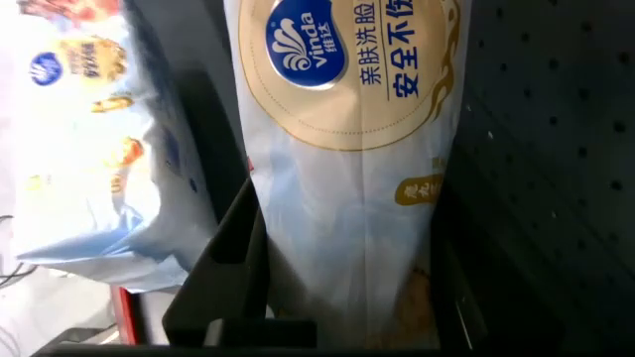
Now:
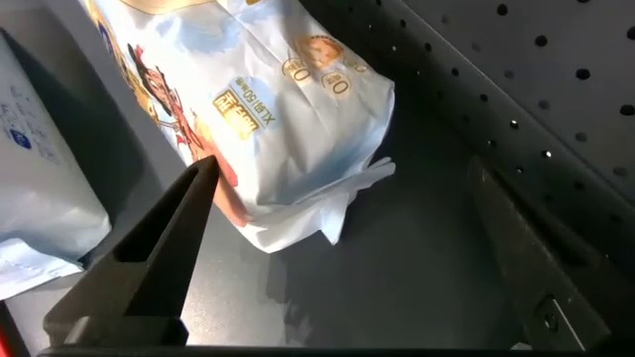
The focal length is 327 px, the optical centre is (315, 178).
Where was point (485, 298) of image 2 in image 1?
out of view
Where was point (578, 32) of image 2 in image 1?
out of view
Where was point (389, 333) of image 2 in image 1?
out of view
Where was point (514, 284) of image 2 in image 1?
on the gripper
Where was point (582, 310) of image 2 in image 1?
on the gripper
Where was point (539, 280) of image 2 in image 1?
on the gripper
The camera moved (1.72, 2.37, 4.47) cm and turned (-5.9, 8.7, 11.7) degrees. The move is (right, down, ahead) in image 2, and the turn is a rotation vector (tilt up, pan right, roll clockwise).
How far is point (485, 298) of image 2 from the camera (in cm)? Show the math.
In image 1: out of view, so can't triangulate
Depth ~ 19.1 cm
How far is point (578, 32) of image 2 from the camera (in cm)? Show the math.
In image 1: out of view, so can't triangulate
Depth ~ 15.8 cm
